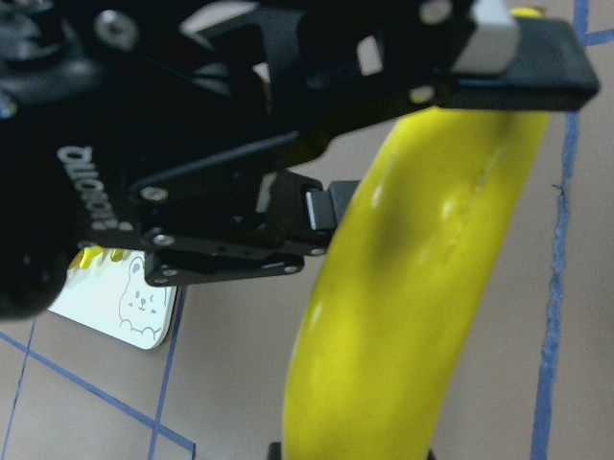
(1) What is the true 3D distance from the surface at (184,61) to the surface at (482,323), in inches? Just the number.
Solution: 11.6
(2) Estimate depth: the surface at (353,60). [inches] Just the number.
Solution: 3.8
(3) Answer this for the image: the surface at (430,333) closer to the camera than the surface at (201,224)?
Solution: yes
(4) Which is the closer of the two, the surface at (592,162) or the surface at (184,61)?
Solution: surface at (184,61)
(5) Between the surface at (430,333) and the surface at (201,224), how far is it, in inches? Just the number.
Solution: 2.9
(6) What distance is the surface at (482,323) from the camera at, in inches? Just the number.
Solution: 12.7
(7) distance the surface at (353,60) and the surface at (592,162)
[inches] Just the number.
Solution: 10.7
